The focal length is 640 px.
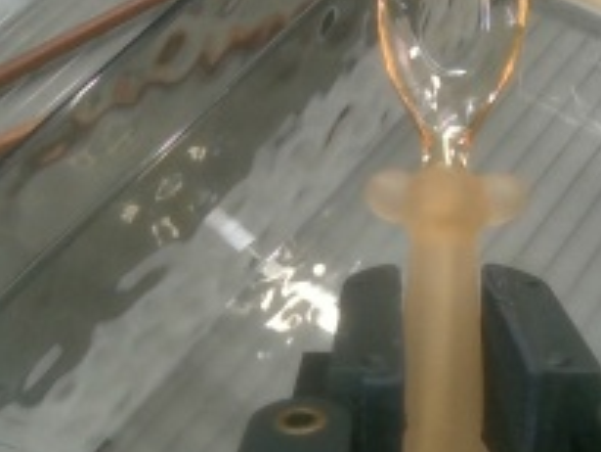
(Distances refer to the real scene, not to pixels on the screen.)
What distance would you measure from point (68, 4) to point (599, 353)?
275 mm

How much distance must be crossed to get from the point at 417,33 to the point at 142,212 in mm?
92

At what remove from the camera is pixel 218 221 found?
19.6cm

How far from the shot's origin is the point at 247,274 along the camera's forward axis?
0.22m

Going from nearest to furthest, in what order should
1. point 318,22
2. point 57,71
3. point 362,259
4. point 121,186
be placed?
point 121,186 < point 318,22 < point 362,259 < point 57,71

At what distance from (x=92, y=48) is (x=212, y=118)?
149 millimetres

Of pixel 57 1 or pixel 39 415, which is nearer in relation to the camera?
pixel 39 415

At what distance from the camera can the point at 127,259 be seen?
0.17m

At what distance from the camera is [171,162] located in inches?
6.66

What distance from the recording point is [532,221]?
21.5 centimetres

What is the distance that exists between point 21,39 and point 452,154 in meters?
0.27

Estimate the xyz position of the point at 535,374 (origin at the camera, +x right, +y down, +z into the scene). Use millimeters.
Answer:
(26, 16, 67)

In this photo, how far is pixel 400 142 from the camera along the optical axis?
9.54 inches

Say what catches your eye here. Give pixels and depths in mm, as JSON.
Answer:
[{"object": "translucent peach plastic spoon", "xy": [444, 186], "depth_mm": 88}]

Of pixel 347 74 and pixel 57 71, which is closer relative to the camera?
pixel 347 74

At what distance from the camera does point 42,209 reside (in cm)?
18.1

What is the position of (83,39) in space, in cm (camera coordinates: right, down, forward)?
(-9.3, -8.0, 29.8)

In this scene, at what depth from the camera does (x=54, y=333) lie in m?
0.17
